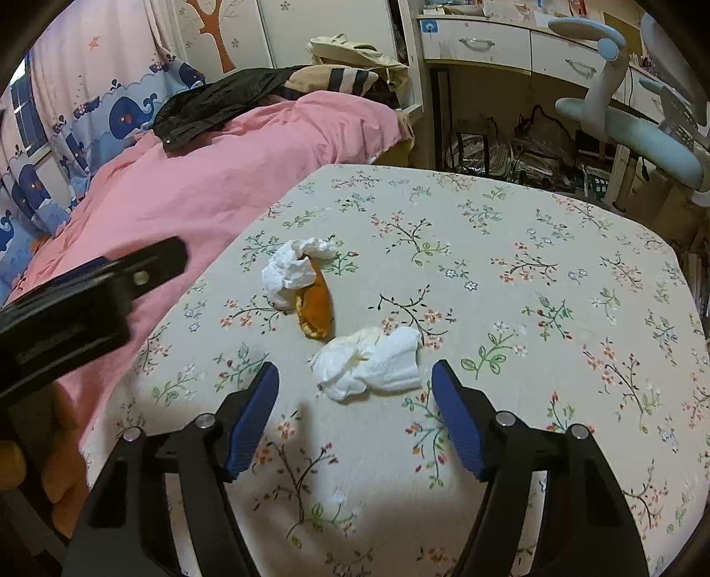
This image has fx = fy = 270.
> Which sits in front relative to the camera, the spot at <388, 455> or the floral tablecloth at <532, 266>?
The spot at <388, 455>.
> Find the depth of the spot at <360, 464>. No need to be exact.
Approx. 121 mm.
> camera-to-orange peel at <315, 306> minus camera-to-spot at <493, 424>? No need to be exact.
Approx. 102 mm.
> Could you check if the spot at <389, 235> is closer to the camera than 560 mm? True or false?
True.
